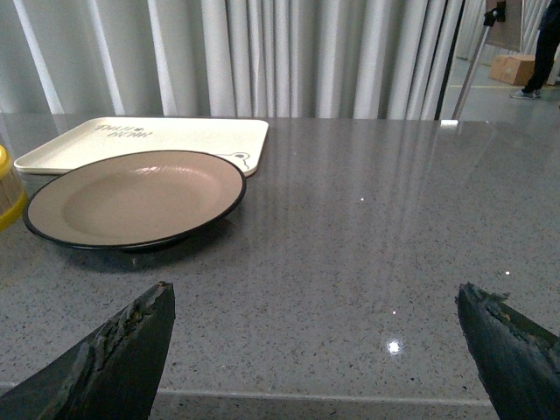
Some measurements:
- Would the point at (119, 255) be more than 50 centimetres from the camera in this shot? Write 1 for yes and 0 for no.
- 0
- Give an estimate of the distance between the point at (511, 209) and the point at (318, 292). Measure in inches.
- About 11.9 inches, straight-line.
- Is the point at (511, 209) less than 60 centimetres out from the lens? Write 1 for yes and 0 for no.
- 1
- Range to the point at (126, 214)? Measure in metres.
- Roughly 0.392 metres.
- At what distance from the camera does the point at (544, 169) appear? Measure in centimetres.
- Looks like 55.7 centimetres.
